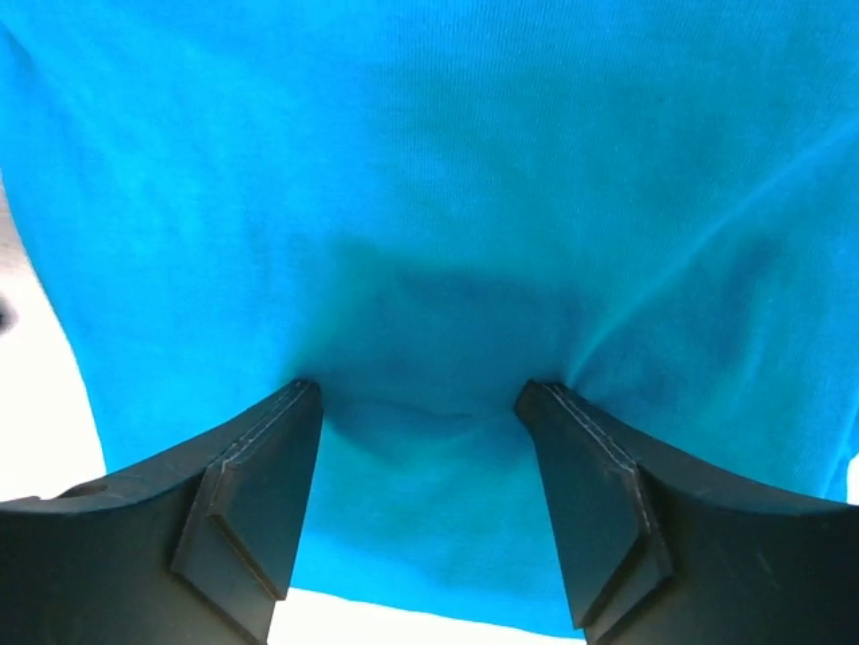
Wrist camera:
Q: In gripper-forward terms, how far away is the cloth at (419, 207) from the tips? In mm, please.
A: 13 millimetres
